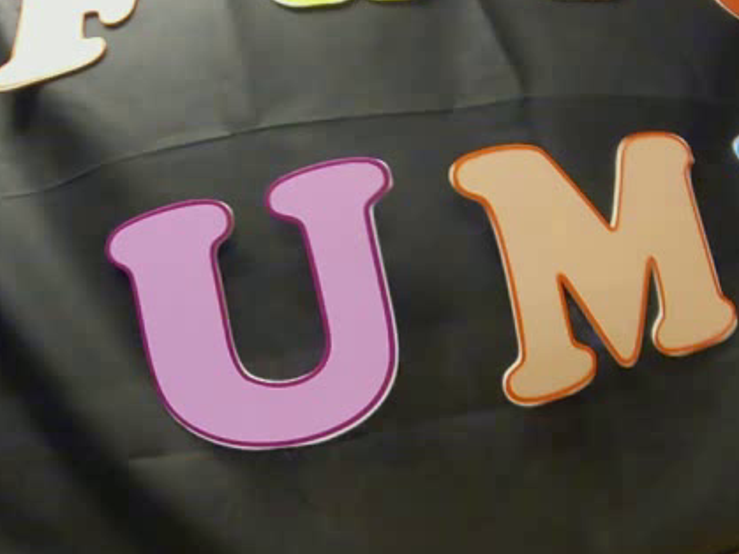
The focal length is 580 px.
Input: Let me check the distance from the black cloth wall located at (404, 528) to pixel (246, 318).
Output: Roughly 31 cm.
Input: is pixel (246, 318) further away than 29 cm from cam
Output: Yes.
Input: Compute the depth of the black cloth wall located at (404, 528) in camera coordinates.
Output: Roughly 54 cm.
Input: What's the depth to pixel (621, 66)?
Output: Roughly 67 cm.
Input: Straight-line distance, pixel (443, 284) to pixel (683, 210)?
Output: Roughly 32 cm.
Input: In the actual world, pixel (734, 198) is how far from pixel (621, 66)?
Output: Roughly 24 cm.
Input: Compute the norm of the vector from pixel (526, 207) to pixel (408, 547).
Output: Roughly 43 cm.
